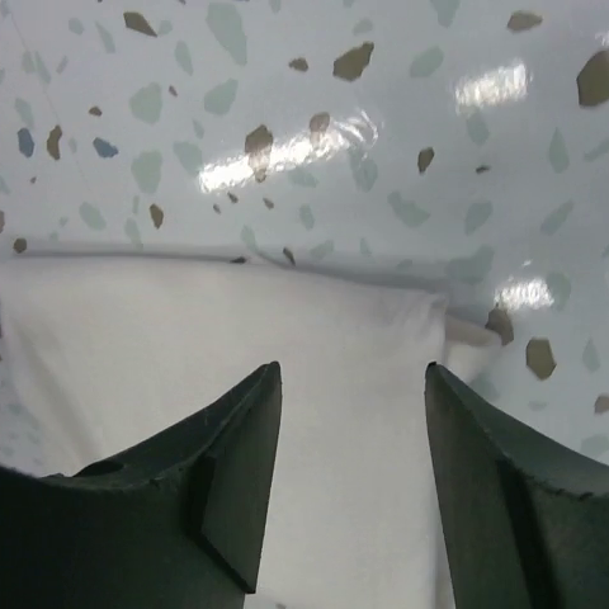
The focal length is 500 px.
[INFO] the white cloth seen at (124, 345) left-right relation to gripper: left
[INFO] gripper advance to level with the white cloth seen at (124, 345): 3.8 inches
